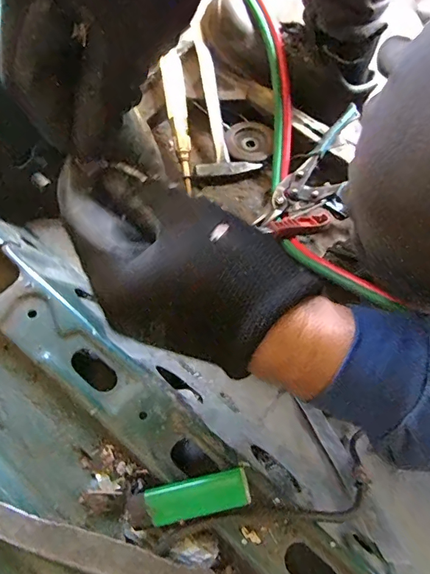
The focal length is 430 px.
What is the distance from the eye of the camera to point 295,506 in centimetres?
29.0

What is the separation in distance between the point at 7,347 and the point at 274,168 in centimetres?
49.6

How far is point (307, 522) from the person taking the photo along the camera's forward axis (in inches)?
11.24

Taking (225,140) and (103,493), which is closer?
(103,493)

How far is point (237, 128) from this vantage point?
28.57 inches

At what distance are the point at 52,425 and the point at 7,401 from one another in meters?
0.038

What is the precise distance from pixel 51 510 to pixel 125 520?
0.165ft

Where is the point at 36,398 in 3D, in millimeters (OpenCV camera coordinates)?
(-132, 82, 321)

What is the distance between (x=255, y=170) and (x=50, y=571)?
595mm

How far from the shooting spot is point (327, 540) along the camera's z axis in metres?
0.283

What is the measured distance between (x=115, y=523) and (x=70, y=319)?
0.478ft

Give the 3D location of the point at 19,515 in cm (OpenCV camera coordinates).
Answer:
(-12.5, 14.6, 27.7)

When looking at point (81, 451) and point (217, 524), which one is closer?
point (217, 524)

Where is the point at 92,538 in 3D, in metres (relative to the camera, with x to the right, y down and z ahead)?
(-0.081, 0.166, 0.285)

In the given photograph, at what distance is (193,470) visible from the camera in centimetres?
29.7

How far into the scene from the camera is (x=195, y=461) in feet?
0.985

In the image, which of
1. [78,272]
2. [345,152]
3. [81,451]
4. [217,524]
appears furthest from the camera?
[345,152]

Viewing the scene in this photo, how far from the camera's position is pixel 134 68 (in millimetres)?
225

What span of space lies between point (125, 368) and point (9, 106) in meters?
0.252

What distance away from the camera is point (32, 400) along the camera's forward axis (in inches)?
12.61

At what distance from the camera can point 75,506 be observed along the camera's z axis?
0.293 meters

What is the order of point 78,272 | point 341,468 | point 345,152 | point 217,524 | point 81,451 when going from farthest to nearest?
1. point 345,152
2. point 78,272
3. point 341,468
4. point 81,451
5. point 217,524

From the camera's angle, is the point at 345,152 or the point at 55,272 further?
the point at 345,152
